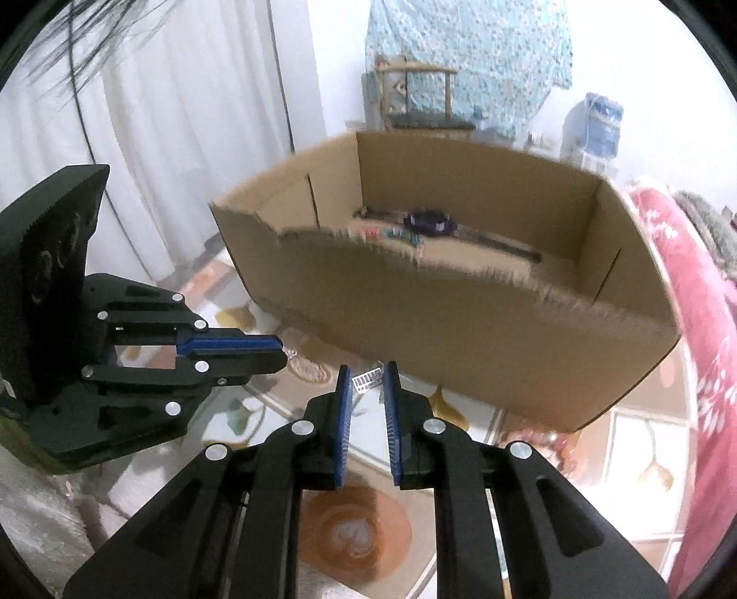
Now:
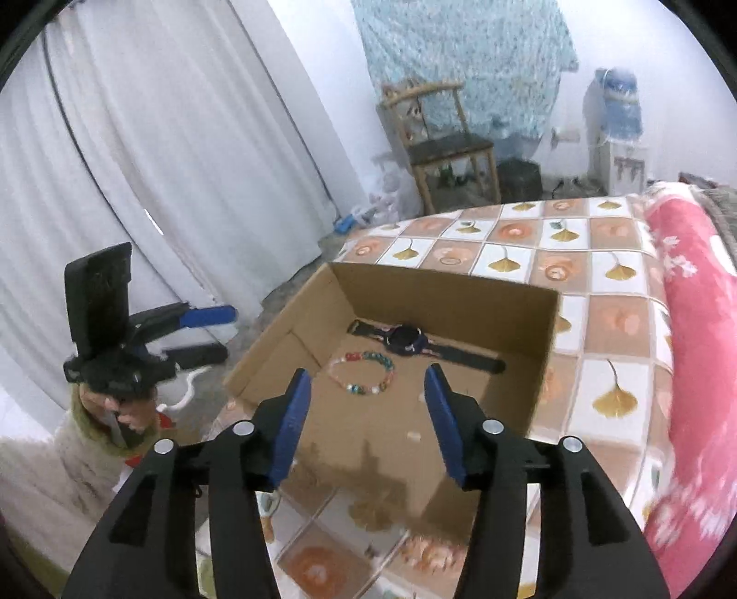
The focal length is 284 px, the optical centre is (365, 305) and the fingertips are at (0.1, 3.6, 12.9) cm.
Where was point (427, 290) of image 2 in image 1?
[462, 168]
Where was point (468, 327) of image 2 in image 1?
[505, 215]
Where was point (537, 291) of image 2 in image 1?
[586, 178]
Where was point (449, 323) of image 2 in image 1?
[481, 211]
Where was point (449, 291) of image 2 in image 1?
[488, 170]
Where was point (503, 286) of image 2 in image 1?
[551, 167]
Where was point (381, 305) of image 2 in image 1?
[401, 187]
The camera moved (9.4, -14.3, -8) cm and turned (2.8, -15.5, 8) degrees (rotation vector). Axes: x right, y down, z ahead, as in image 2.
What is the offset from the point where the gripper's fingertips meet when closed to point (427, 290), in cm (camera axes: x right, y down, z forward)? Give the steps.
Match in image 1: (462, 168)
Lens distortion: too large to triangulate
Estimated depth ≈ 31.5 cm
Right of the camera = (x − centre x) × depth ÷ focal length = (427 − 365) × 31.5 ÷ 284 = 6.9 cm
Down from the camera = (y − centre y) × depth ÷ focal length = (290 − 305) × 31.5 ÷ 284 = -1.7 cm
Offset = (right, down, depth) − fingertips = (6.9, -1.7, 31.5) − (0.1, 3.6, 12.9) = (6.8, -5.3, 18.6) cm
Between the fingers? no
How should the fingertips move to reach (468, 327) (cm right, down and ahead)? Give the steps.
Match in image 1: (505, 215)
Lens distortion: too large to triangulate
Estimated depth ≈ 31.6 cm
Right of the camera ≈ 12.1 cm
Down from the camera ≈ 2.7 cm
Offset = (right, down, depth) − fingertips = (12.1, 2.7, 31.6) − (0.1, 3.6, 12.9) = (12.0, -0.9, 18.7) cm
Between the fingers? no
